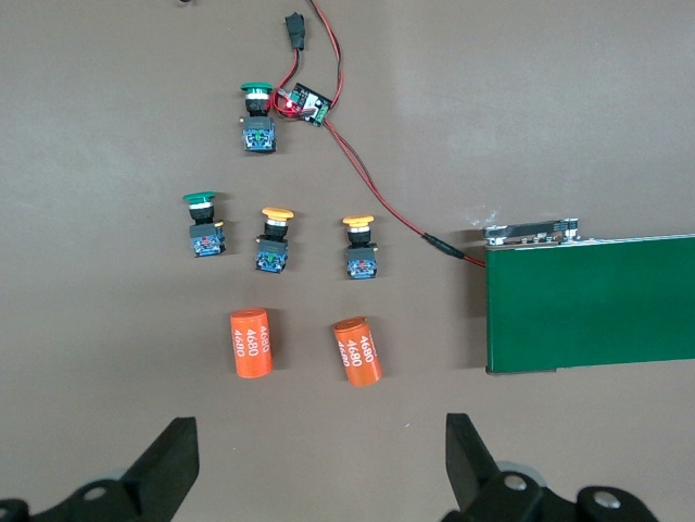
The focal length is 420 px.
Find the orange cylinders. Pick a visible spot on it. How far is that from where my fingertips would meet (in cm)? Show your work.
Where the fingertips would meet: at (324, 425), depth ≈ 16.4 cm
Orange cylinders: at (251, 344), depth ≈ 52.8 cm
Forward = object depth − fingertip depth = 52.8 − 16.4 = 36.4 cm
Right of the fingertips ≈ -11.5 cm
Down from the fingertips ≈ 3.6 cm
Distance = √(forward² + right² + down²) = √(36.4² + (-11.5)² + 3.6²) = 38.3 cm
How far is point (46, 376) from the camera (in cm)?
58.0
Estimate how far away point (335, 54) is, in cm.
51.0
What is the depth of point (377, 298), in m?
0.563
